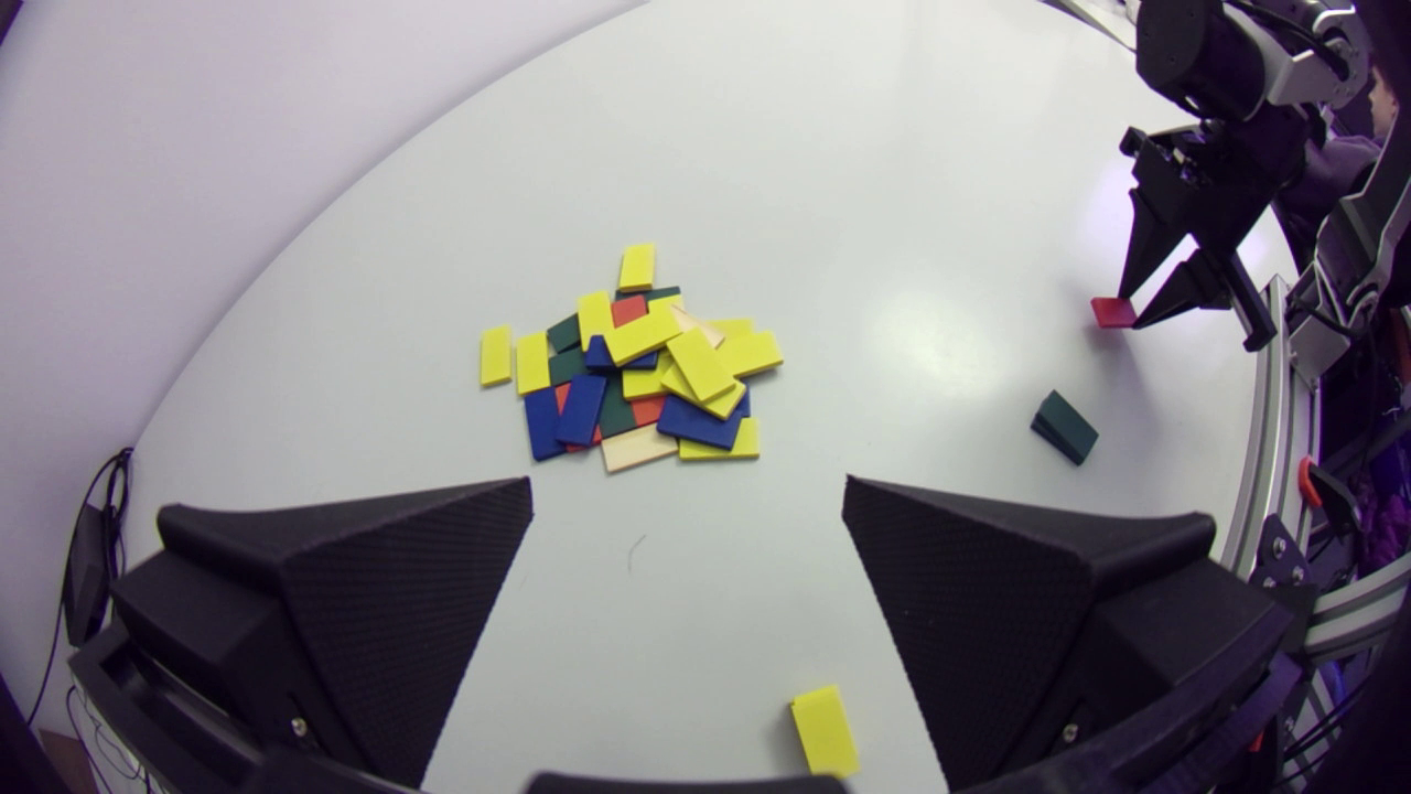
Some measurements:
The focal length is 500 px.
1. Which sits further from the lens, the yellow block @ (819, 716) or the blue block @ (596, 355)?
Comparing the blue block @ (596, 355) with the yellow block @ (819, 716), the object at greater depth is the blue block.
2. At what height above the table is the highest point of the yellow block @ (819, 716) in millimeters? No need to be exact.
The top of the yellow block @ (819, 716) is 22 millimetres above the table.
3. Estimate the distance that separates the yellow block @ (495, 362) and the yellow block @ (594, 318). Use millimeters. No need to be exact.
Taking depth into account, the yellow block @ (495, 362) and the yellow block @ (594, 318) are 73 millimetres apart.
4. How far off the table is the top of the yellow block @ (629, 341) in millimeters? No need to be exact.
The top of the yellow block @ (629, 341) is 24 millimetres above the table.
